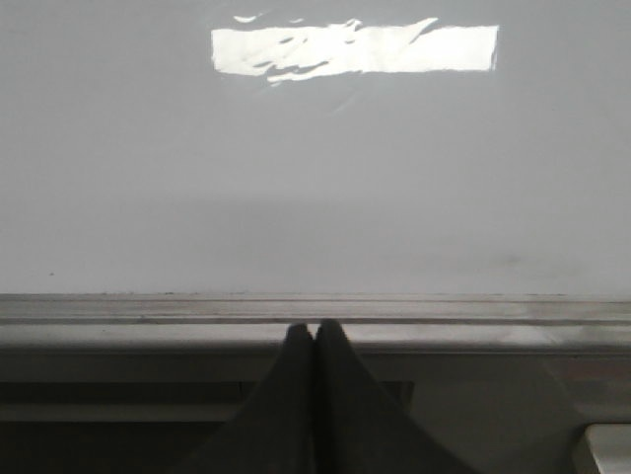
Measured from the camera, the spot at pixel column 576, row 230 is 197 mm away.
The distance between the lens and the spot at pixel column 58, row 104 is 191 mm.
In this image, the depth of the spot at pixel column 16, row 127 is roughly 189 mm.
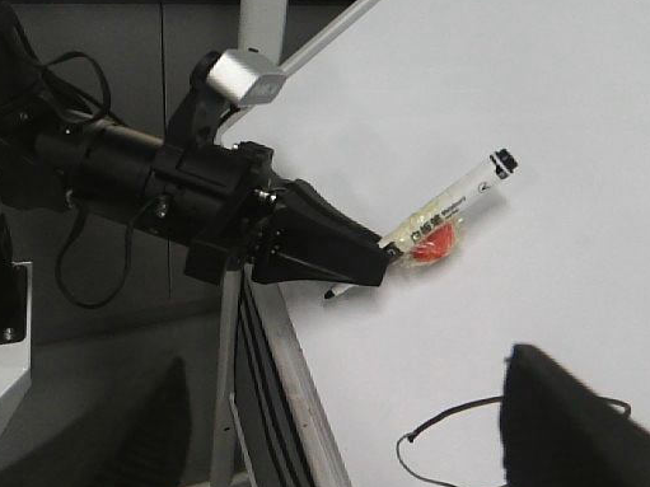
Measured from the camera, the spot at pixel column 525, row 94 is 394 mm away.
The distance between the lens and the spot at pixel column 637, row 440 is 79 mm.
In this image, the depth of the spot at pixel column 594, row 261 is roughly 315 mm.
